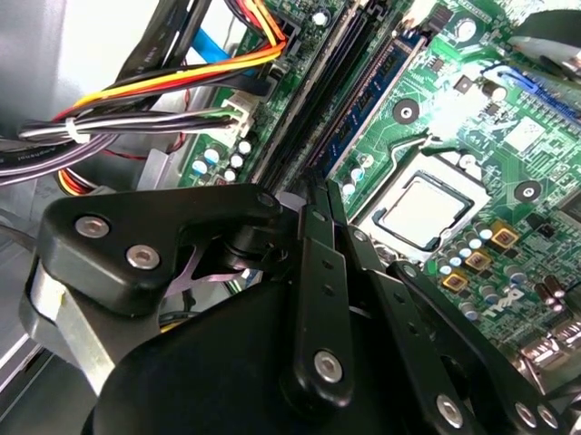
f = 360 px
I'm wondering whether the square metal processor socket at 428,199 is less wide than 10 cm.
Yes
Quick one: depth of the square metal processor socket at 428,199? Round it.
Somewhere near 18 cm.
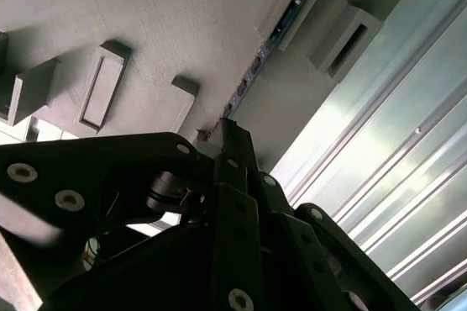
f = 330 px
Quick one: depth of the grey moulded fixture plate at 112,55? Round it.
Somewhere near 20 cm.
